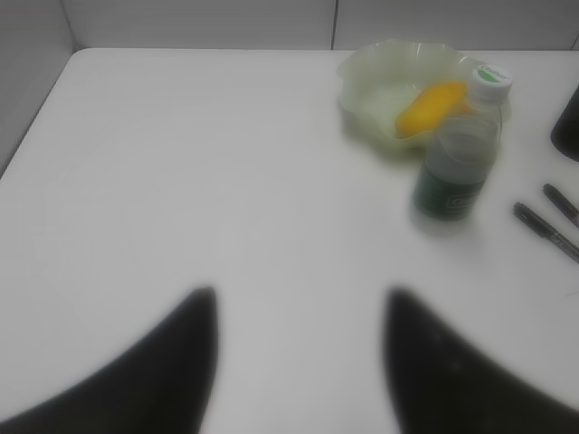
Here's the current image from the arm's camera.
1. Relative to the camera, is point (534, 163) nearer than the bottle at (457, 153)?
No.
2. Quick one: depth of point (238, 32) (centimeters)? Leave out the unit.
67.4
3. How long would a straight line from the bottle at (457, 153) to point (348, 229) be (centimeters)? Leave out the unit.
13.1
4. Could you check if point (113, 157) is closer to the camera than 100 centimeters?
Yes.
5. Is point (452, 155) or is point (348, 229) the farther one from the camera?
point (348, 229)
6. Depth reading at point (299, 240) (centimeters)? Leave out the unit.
44.0
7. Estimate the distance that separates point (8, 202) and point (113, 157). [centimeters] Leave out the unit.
11.3
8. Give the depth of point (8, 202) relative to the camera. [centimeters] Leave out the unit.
46.3
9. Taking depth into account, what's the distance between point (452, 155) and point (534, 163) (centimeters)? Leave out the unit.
21.5
